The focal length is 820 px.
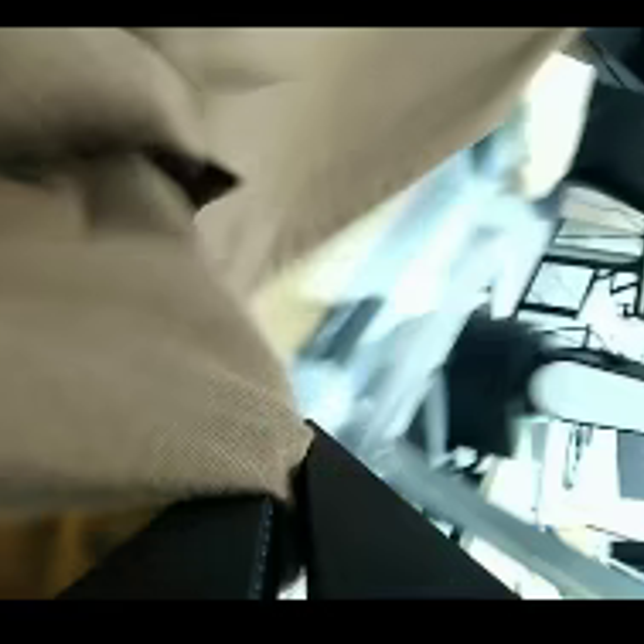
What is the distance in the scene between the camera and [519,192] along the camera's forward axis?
1.01m

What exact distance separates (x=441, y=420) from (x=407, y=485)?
0.608ft

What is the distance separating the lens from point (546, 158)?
98.5cm

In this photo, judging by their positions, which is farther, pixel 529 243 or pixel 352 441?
pixel 529 243

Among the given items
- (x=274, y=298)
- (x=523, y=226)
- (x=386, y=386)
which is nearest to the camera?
(x=274, y=298)

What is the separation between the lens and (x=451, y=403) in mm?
795

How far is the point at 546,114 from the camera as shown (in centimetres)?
93.8

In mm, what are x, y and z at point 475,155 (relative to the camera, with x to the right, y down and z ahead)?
(152, -166, 821)

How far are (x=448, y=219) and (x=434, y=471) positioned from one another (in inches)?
9.99

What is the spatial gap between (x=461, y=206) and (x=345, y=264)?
258mm

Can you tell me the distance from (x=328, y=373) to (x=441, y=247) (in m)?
0.23

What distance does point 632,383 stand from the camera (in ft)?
2.35

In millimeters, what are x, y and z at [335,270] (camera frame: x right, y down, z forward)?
(10, -36, 581)

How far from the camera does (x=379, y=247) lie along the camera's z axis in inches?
25.41

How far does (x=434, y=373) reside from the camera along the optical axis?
76.9 cm

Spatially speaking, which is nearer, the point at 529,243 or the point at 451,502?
the point at 451,502

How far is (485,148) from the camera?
0.85 m

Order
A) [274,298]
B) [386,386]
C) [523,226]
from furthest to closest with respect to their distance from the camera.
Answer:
[523,226], [386,386], [274,298]

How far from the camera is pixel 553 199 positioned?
118.6 centimetres

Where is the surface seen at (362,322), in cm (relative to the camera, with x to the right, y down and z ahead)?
(3.2, 0.0, 64.9)

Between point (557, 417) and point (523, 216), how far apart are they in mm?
387

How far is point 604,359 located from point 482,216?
0.730 ft
